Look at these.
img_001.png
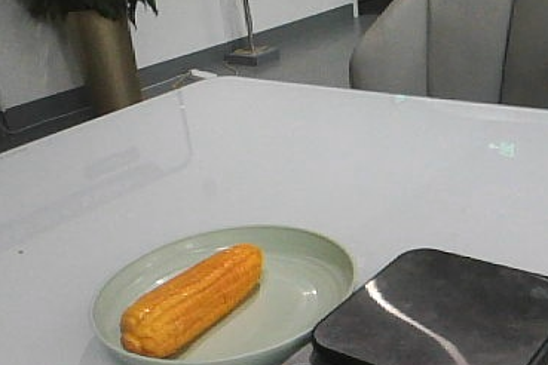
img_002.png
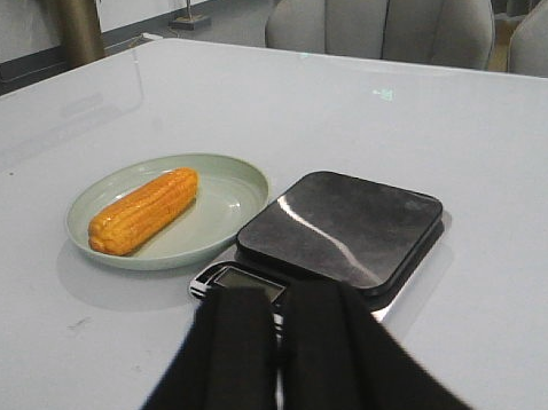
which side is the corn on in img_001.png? Left
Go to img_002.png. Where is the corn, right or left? Left
